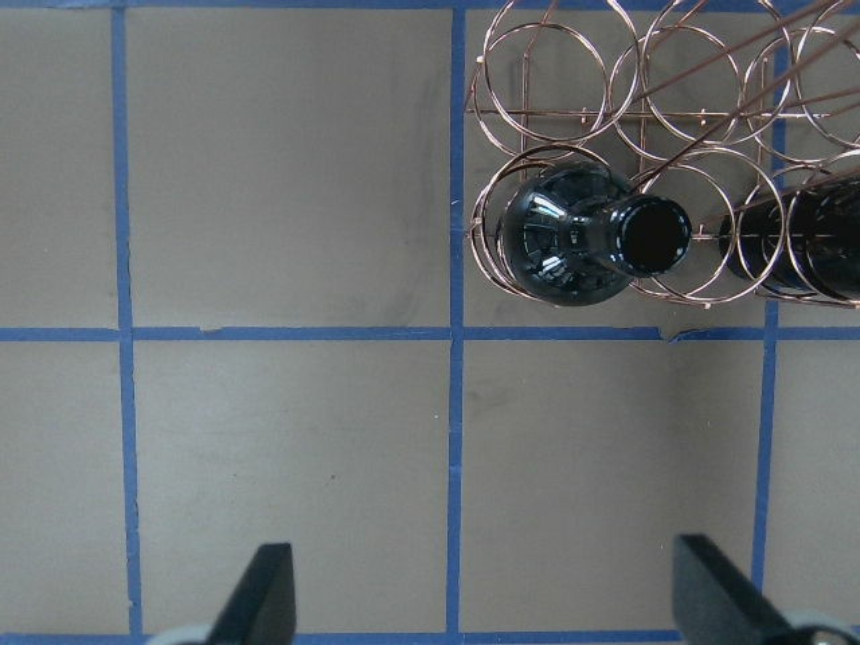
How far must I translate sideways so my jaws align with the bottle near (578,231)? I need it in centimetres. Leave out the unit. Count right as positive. +5.0
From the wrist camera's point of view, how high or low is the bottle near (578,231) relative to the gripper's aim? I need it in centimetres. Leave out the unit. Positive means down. -8.8
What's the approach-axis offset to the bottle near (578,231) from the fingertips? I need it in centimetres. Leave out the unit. 11.5
